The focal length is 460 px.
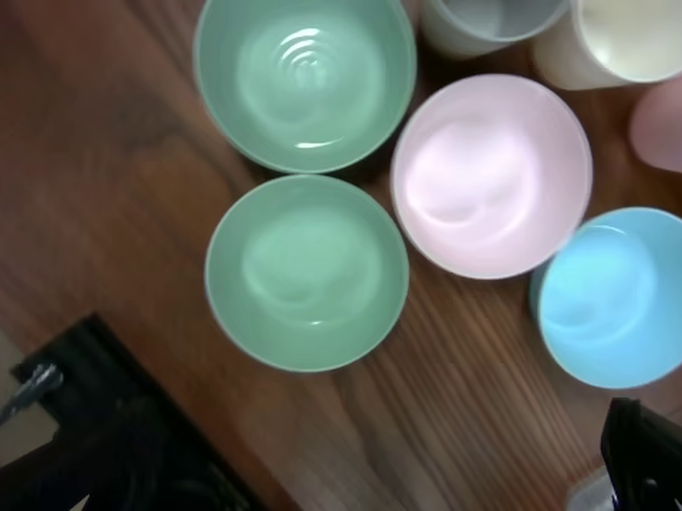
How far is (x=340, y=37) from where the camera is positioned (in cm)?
29.8

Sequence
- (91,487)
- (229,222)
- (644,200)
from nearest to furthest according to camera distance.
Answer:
(91,487), (229,222), (644,200)

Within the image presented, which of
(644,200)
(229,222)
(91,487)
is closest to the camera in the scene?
(91,487)

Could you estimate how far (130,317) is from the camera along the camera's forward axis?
33.2 centimetres

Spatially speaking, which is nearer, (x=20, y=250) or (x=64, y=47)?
(x=64, y=47)

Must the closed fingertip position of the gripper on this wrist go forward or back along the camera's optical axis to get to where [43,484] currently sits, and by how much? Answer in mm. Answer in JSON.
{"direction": "back", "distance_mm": 27}

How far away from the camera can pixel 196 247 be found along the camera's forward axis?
0.32 meters

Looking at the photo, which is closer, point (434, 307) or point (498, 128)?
point (498, 128)

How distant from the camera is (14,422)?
1.097 feet

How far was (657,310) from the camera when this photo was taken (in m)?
0.31

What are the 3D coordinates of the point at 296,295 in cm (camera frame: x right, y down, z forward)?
(-3.0, 2.8, 32.5)

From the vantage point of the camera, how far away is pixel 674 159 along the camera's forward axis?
0.865 feet

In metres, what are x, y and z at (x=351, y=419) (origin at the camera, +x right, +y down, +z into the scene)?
(0.008, 0.122, 0.343)

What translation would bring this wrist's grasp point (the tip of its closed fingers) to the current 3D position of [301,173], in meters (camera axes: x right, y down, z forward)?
(-0.033, -0.086, 0.205)

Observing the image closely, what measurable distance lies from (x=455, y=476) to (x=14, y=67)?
0.41 metres

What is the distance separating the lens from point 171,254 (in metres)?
0.32

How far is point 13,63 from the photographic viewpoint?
1.002 feet

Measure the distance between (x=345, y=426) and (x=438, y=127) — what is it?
22.6cm

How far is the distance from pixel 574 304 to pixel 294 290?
0.20 meters

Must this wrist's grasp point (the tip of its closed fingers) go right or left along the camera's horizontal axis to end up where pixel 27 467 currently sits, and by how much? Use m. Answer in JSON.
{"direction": "left", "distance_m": 0.052}

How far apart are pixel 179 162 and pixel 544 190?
24.4cm

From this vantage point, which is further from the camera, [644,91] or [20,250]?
[20,250]

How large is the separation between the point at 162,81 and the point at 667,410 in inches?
17.28

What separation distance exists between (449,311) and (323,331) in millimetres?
91

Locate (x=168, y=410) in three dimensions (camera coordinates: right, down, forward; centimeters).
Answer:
(-12.1, 11.0, 33.6)

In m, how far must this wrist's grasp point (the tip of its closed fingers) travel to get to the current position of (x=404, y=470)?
0.29

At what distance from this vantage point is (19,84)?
30.8cm
